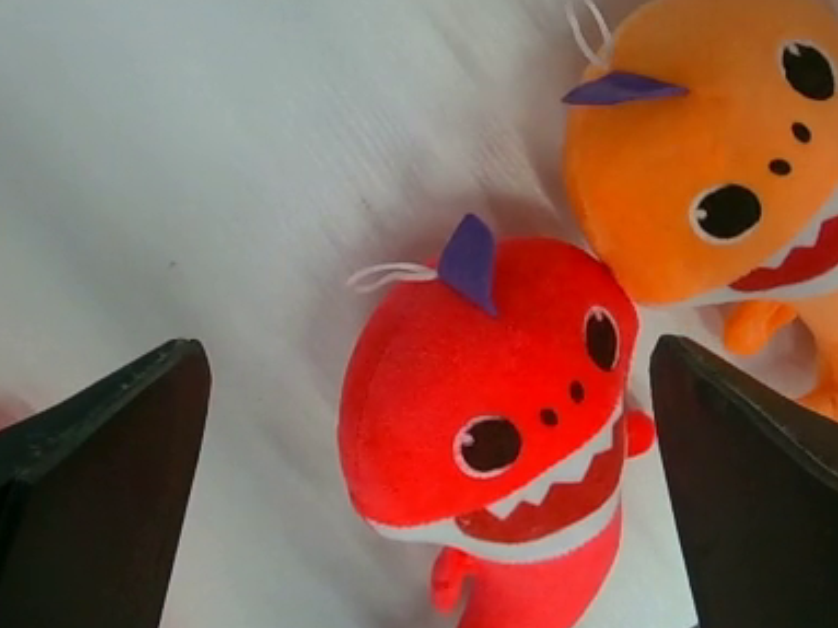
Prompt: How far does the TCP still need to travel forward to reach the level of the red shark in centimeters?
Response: 5.6

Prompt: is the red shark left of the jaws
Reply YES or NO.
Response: NO

